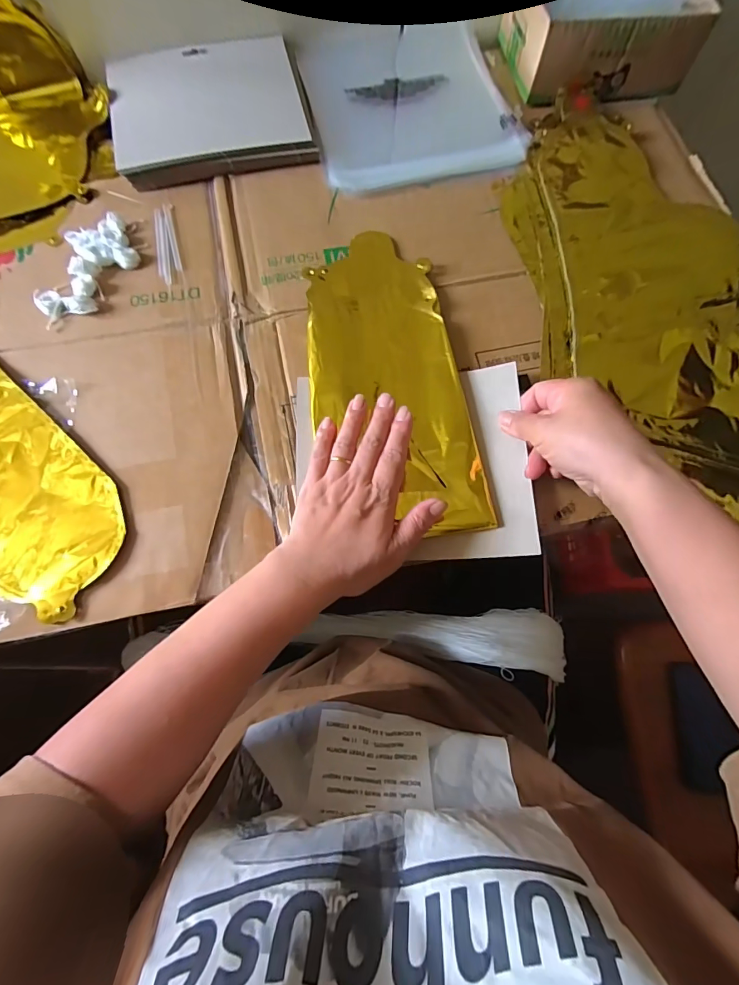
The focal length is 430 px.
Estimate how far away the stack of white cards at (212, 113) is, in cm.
45.6
